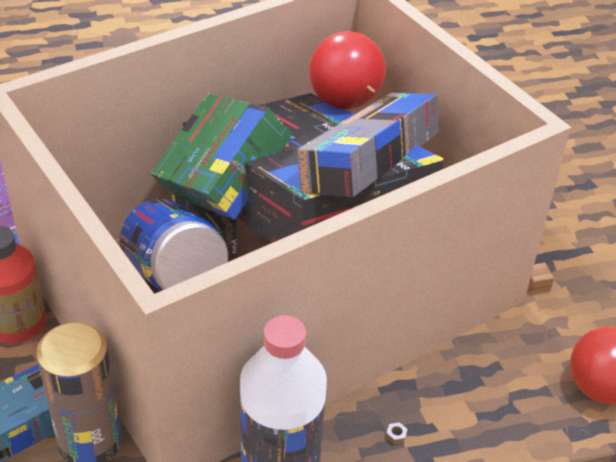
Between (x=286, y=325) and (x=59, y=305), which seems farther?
(x=59, y=305)

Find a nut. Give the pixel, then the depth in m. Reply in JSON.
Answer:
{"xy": [396, 429], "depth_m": 0.903}

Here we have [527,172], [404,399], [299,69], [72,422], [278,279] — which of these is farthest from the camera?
[299,69]

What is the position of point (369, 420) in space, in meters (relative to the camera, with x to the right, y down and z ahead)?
(0.054, 0.168, 0.913)

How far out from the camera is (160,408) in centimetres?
78.0

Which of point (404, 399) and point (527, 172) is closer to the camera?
point (527, 172)

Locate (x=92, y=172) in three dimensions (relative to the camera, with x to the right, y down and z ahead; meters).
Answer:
(-0.207, -0.056, 0.986)

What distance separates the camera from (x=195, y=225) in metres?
0.881

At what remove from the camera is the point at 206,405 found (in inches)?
32.02

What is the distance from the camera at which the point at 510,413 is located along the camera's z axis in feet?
3.030

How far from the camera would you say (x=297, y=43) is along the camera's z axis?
3.400 feet

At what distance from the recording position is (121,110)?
960 mm

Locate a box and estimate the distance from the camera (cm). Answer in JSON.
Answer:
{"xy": [366, 145], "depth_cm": 83.5}

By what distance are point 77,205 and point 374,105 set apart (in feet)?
0.997

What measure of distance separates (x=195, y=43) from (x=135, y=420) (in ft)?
1.152

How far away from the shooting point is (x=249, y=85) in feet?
3.393

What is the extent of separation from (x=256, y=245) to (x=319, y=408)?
1.032 ft

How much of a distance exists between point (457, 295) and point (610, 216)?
0.274m

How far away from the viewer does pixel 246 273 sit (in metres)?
0.739
